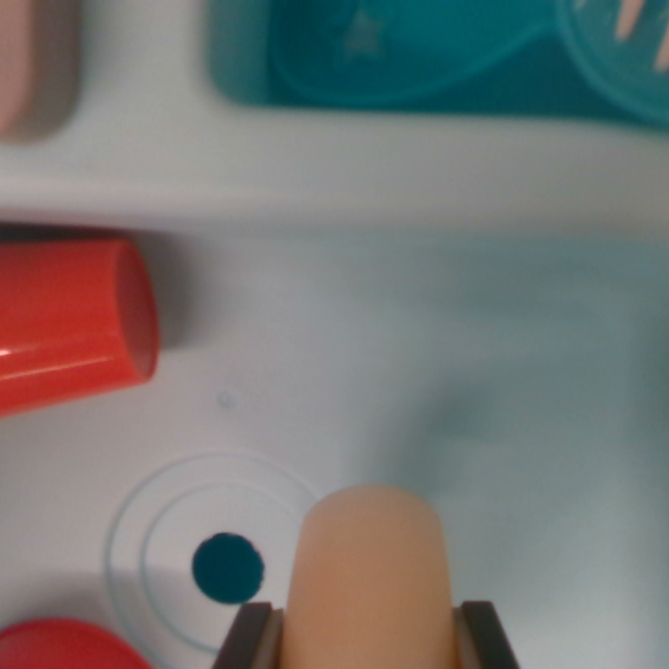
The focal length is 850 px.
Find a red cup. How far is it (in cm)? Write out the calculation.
Position in the image: (27, 326)
Edge pixels: (32, 242), (39, 406)
Size in pixels = sqrt((39 - 32)^2 + (406 - 242)^2) = 164 px
True size: about 3.3 cm
Depth = focal length * true size / size in pixels = 850 * 3.3 / 164 = 17.1 cm
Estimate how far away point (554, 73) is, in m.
0.13
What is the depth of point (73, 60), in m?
0.12
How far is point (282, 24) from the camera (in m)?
0.16
